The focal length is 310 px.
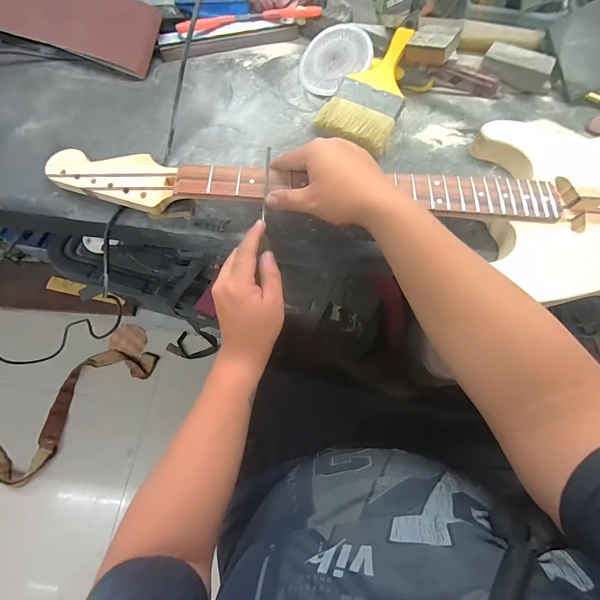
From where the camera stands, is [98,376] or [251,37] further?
[98,376]

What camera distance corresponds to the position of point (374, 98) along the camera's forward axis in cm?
45.1

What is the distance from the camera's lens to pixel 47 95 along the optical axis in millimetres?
475

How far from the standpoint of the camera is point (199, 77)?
1.642 ft

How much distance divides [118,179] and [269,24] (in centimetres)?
39.8

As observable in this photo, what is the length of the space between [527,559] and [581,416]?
11.1 cm

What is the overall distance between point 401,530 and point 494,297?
22.4 centimetres

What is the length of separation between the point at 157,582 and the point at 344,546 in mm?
163

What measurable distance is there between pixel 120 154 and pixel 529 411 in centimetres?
56.9

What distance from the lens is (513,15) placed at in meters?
0.533

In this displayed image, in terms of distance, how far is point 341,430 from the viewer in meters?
0.544

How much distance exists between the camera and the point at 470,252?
11.83 inches

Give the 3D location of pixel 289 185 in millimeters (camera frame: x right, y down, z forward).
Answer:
(-12, -141, 382)

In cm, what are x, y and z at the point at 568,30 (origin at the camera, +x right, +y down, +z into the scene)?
(42.8, -42.9, 49.4)

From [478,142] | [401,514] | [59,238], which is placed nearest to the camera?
[401,514]

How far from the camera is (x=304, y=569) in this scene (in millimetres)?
234

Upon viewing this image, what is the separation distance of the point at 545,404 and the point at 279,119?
1.589 ft

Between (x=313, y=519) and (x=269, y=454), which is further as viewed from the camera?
(x=269, y=454)

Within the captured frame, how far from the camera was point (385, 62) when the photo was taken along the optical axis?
0.463 metres

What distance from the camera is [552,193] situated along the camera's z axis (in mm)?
390

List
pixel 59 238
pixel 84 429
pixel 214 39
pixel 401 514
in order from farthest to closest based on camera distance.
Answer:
1. pixel 84 429
2. pixel 59 238
3. pixel 214 39
4. pixel 401 514

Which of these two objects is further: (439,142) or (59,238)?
(59,238)

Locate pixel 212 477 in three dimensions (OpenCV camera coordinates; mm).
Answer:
(-90, 183, 321)
